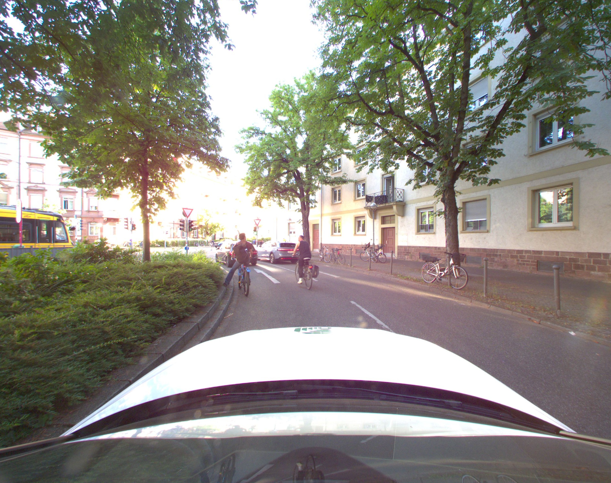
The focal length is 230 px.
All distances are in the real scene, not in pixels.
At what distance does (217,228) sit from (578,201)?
51.1 m

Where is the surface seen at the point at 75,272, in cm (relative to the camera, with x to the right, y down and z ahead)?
(-553, 75, 538)

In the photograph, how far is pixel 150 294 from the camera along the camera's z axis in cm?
363

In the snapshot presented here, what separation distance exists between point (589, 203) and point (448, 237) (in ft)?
14.2

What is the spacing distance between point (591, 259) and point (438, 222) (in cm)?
641

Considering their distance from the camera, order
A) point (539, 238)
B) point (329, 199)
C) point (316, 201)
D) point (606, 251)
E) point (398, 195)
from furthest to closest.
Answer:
point (329, 199), point (316, 201), point (398, 195), point (539, 238), point (606, 251)

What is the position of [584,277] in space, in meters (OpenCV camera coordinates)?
(9.34, 1.25, 7.77)

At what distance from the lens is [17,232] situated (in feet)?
52.2

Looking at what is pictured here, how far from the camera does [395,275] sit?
954 cm

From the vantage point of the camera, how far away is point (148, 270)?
5.88 metres

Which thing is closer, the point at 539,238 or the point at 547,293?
the point at 547,293

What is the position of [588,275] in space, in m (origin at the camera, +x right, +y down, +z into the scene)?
(9.36, 1.17, 7.68)

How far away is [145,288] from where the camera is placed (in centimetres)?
373

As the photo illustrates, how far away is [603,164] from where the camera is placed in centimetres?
735

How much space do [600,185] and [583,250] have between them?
2.13m

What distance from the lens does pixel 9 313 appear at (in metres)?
2.75

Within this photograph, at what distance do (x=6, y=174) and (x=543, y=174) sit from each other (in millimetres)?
60754

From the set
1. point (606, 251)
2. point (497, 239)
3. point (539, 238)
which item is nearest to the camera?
point (606, 251)

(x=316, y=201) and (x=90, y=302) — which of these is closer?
(x=90, y=302)

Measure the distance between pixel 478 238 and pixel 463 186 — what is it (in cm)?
283

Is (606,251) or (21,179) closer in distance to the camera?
(606,251)

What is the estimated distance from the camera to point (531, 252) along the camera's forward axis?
9265 mm

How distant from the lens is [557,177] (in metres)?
8.55
